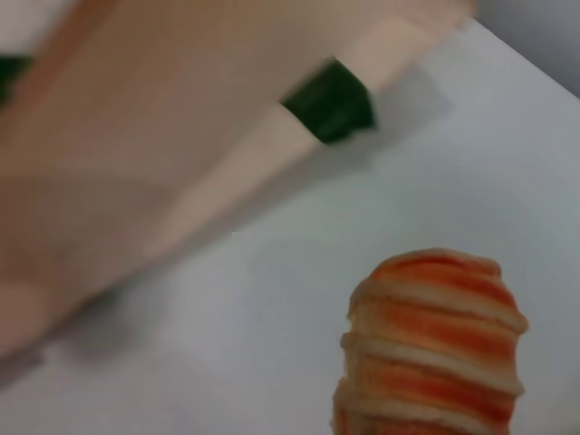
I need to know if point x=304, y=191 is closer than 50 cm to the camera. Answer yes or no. yes
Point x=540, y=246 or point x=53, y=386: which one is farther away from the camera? point x=540, y=246
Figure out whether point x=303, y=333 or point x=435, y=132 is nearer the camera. point x=303, y=333
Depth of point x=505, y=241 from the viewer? 30.9 cm
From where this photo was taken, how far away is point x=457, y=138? 34.1 cm
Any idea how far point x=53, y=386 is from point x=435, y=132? 25.3 cm
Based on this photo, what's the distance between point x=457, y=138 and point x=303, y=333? 15.9 cm
